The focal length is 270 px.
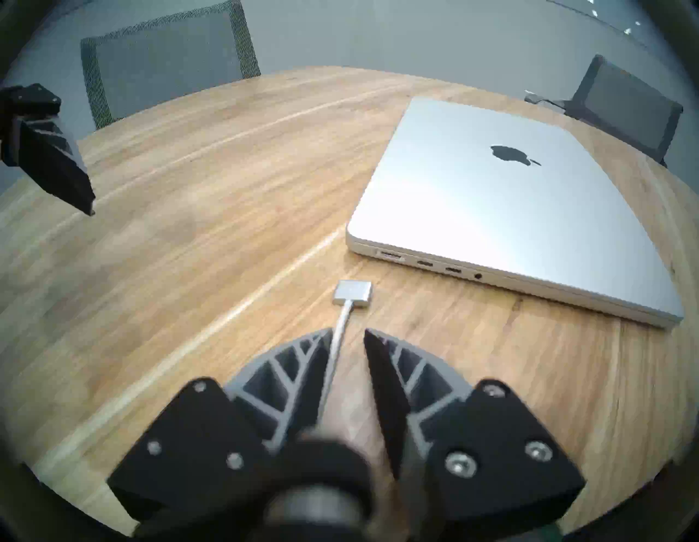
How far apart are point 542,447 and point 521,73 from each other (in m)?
2.376

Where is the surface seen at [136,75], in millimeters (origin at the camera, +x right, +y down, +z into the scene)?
(-519, -467, 525)

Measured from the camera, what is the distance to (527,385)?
0.336 feet

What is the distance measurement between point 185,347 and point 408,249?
0.385 ft

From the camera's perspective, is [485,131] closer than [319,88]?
Yes

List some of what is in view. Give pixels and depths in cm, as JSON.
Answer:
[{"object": "port", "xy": [390, 256], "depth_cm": 14.3}, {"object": "silver MacBook", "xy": [511, 203], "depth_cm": 16.7}]

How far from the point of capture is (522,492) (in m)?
0.039

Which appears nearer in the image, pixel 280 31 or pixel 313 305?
pixel 313 305

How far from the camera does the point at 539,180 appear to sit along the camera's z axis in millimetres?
192

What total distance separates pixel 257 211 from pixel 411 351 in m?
0.143

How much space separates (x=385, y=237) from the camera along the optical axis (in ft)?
0.464

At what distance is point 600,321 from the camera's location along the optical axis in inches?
4.82

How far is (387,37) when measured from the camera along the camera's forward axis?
195.7 centimetres

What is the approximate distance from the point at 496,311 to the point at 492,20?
93.39 inches

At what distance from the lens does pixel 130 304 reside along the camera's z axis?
0.420 ft

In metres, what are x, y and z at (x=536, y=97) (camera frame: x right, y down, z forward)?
(0.739, -0.648, 0.877)

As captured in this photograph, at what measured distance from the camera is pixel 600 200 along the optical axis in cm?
17.8

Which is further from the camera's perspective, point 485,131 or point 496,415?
point 485,131
